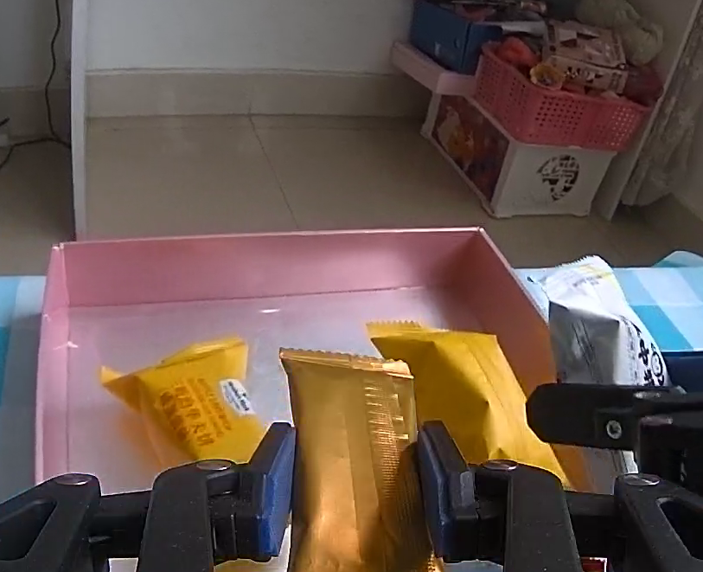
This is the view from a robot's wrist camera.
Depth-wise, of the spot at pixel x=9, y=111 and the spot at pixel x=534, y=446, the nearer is the spot at pixel x=534, y=446.
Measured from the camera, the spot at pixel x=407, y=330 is 32.0 centimetres away.
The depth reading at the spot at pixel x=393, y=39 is 127.5 centimetres.
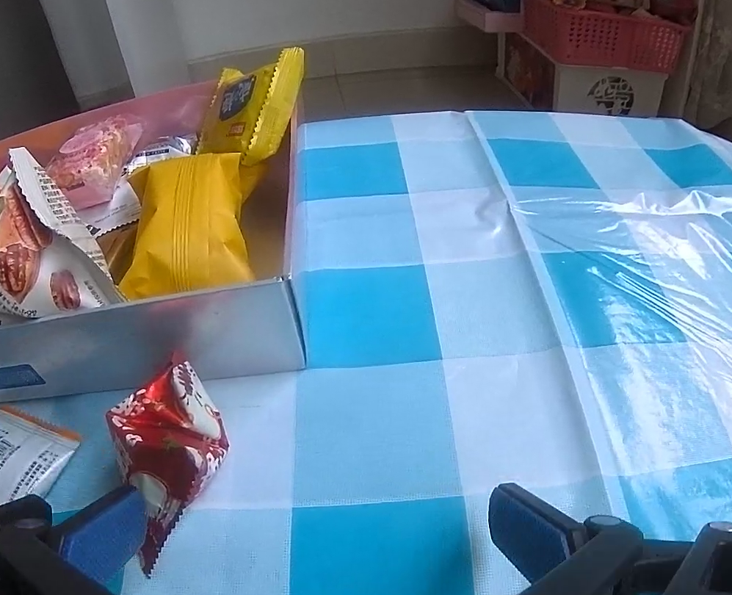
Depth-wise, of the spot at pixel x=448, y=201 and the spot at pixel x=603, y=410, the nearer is the spot at pixel x=603, y=410.
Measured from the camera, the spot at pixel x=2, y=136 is 73.7 centimetres away.
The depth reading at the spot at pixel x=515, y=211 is 27.0 centimetres.
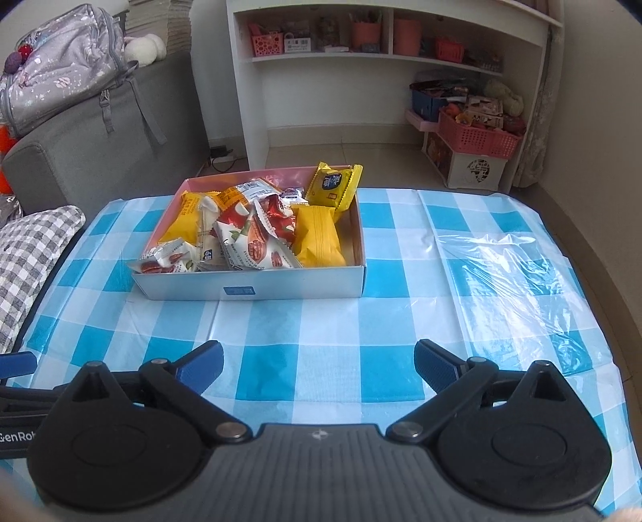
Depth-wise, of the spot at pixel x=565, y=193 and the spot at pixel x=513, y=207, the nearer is the spot at pixel x=513, y=207.
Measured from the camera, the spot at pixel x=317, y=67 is 100.6 centimetres away.
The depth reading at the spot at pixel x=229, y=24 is 56.4 centimetres.
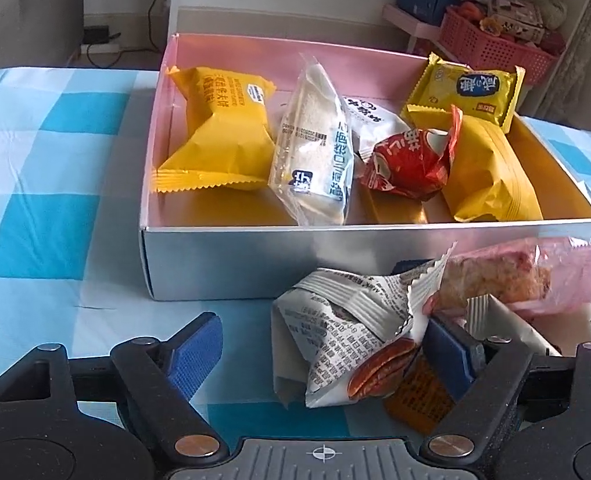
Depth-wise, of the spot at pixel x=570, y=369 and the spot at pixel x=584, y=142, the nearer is the spot at pixel x=570, y=369.
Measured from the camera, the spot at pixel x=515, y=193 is 22.4 centimetres away.
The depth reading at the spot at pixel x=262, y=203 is 22.9 centimetres.
